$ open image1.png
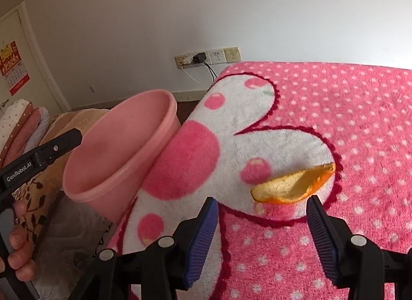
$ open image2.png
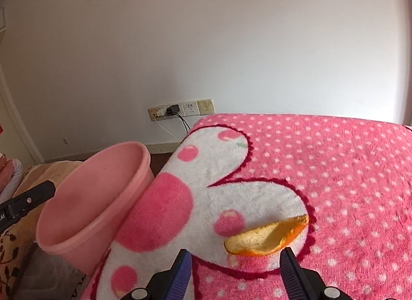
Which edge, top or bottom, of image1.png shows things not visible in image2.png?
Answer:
bottom
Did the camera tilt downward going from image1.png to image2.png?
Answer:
no
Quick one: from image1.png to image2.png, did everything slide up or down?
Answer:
down
